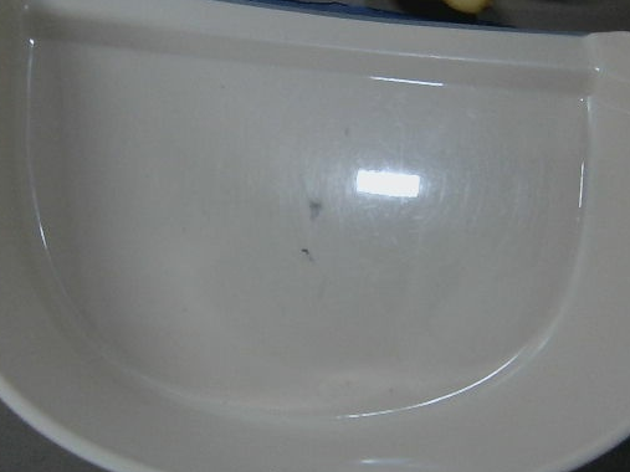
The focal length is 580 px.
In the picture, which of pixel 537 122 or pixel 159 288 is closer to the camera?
pixel 159 288

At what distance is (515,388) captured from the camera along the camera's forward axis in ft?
0.668

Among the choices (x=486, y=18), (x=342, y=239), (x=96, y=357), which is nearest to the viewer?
(x=96, y=357)

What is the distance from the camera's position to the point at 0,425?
21.4cm

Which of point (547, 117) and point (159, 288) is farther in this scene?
point (547, 117)

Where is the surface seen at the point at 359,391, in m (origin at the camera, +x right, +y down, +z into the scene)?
(0.016, 0.055, 0.204)

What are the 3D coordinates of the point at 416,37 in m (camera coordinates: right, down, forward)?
(0.042, -0.082, 0.238)

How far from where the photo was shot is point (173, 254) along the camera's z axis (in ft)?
0.705

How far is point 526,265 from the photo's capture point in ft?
0.735

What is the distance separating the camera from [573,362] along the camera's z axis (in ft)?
0.666

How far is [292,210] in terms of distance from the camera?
22.1 centimetres

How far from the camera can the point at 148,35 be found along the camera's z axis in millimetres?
230

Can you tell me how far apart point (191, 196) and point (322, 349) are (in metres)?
0.076

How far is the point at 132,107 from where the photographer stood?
0.226m

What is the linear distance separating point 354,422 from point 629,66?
179 mm

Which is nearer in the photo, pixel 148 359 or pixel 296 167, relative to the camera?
pixel 148 359

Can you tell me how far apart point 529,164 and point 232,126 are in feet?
0.393

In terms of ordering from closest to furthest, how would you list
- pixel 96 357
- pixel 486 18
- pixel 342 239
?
pixel 96 357 < pixel 342 239 < pixel 486 18

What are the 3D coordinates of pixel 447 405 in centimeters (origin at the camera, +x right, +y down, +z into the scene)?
(4.7, 5.9, 20.1)

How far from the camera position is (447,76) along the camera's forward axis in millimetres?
237

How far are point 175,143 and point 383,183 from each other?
8.2cm

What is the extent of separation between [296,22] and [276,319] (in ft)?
0.395

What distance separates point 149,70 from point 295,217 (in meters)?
0.083
